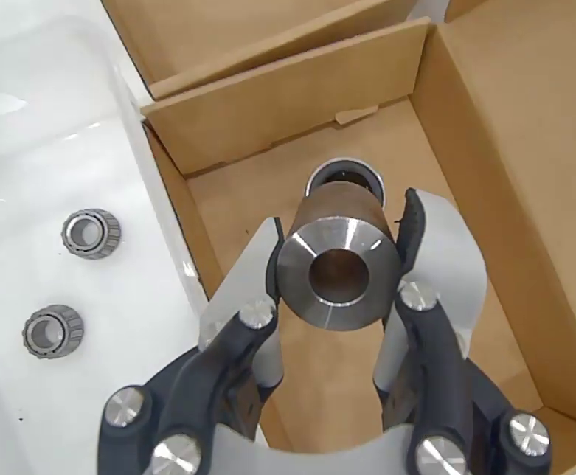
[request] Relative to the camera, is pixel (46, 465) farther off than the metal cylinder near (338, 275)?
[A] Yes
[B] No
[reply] [A]
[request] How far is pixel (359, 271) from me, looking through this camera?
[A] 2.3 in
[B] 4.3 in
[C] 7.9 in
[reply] [B]
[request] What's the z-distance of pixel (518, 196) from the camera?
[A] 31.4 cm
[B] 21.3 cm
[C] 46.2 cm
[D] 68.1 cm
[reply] [B]
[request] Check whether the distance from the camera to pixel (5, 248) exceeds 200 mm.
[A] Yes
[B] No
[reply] [A]
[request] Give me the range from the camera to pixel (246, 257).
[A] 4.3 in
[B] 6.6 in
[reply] [A]
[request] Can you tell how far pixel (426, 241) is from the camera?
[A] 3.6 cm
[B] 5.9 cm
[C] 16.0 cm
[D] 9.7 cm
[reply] [D]
